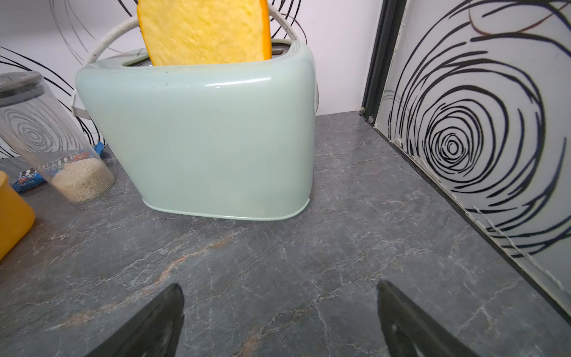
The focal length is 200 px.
Operator: After spinning the image half a turn, is the jar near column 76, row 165 on the left-hand side?
Robot: no
Operator: If you widened the canvas to add room next to the mint toaster on the side away from the jar, which edge would you extend, left or right?
Robot: right
Operator: If a lamp at the camera lit two equally pale objects, which would get less light, the mint toaster or the jar?
Robot: the jar
Operator: Assuming identical actual sizes, which would cover fewer pixels: the mint toaster or the jar?
Robot: the jar
